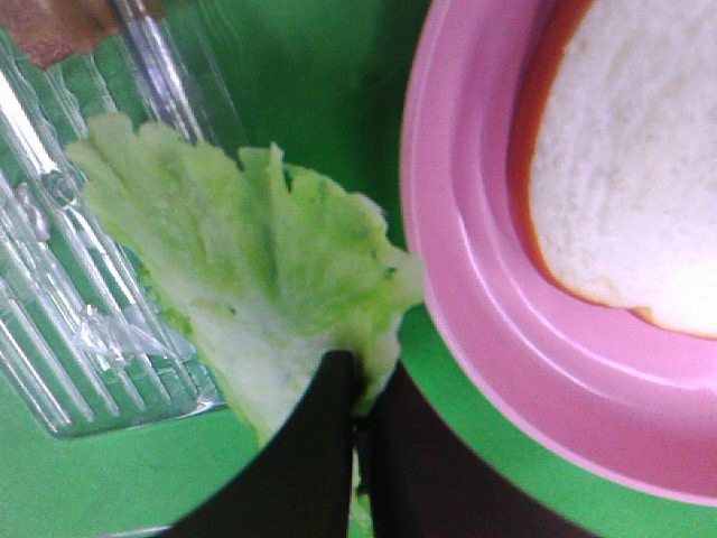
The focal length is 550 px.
Q1. Depth-wise, which is further back, the point at (585, 71) or the point at (287, 119)?
A1. the point at (287, 119)

Q2. Depth-wise, which is further back, the point at (59, 144) or the point at (452, 445)?
A2. the point at (59, 144)

Q3. How far apart, point to point, are the point at (458, 234) and the point at (352, 187) in millimeters?
A3. 35 mm

